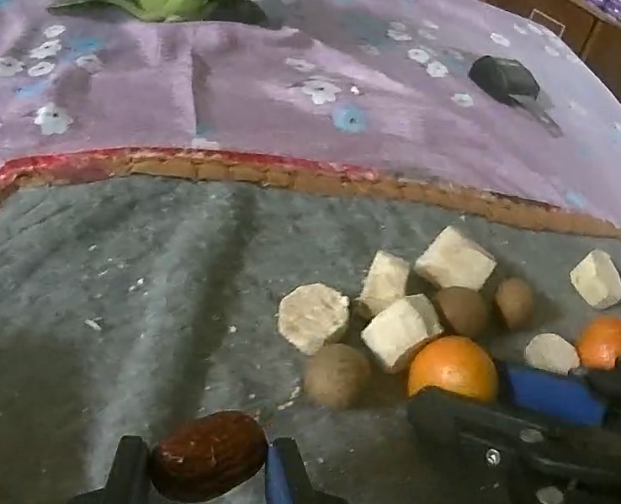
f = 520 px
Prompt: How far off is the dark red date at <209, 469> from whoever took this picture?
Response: Roughly 0.104 meters

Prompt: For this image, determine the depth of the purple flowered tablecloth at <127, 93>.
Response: Roughly 0.280 meters

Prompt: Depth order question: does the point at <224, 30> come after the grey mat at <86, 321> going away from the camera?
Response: Yes

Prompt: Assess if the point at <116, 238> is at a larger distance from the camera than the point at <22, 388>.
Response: Yes

